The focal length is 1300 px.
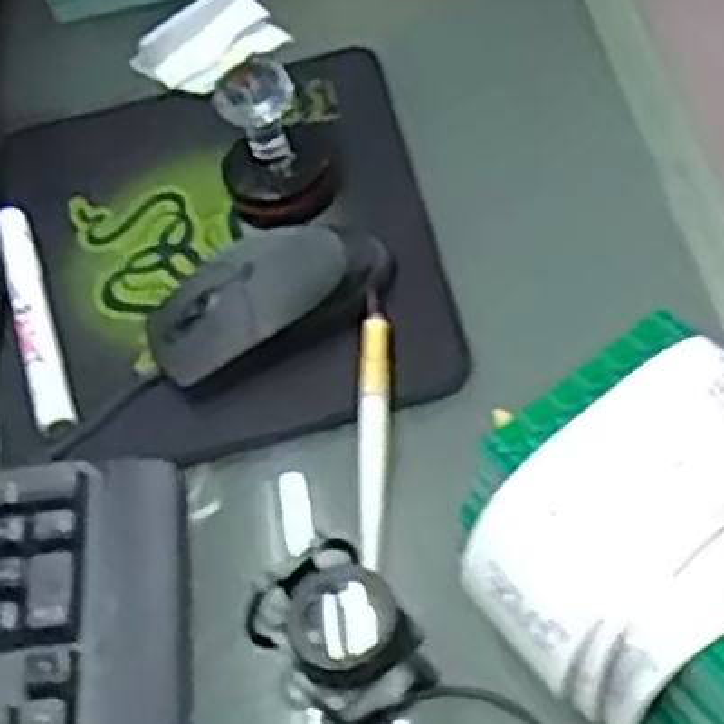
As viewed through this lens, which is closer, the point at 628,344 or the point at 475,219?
the point at 628,344

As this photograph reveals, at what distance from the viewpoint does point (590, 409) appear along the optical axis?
1.441 feet

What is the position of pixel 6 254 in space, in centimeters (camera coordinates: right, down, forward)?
(-17.0, -5.2, 63.3)

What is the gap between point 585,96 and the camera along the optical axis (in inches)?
26.56

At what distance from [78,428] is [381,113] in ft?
0.778

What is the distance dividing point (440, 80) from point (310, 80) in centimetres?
7.0

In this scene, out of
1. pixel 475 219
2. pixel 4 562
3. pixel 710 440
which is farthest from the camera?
pixel 475 219

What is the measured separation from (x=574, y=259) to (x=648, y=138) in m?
0.081

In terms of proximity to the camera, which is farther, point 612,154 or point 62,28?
point 62,28

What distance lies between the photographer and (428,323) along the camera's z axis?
1.905 feet

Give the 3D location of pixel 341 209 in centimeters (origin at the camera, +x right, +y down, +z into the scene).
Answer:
(-1.0, -7.5, 63.8)

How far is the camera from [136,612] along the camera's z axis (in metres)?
0.508

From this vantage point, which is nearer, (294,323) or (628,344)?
(628,344)

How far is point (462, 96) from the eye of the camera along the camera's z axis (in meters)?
0.689

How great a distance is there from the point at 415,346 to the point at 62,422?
0.515 ft

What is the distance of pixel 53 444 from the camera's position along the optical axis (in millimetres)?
569

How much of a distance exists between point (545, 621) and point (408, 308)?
19.9 cm

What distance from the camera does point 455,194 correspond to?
0.651m

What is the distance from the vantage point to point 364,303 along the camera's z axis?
580 mm

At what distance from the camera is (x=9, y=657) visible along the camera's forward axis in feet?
1.586

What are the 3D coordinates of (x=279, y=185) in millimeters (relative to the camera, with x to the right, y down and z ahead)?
(-40, -86, 633)

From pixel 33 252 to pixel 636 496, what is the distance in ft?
1.160

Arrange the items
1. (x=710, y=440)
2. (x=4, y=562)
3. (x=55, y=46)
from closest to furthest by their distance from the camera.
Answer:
(x=710, y=440)
(x=4, y=562)
(x=55, y=46)
